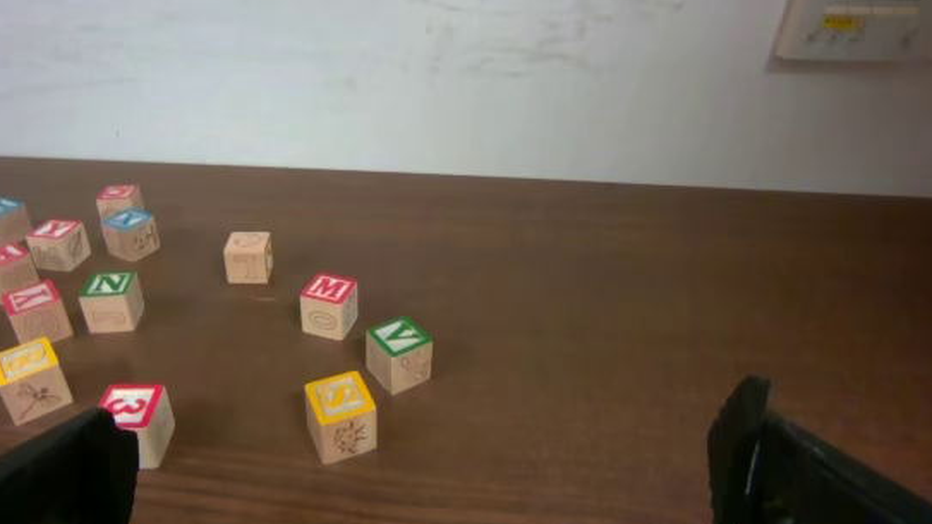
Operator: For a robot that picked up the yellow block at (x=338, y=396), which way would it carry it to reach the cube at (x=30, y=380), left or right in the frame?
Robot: Left
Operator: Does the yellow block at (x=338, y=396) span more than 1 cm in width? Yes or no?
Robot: Yes
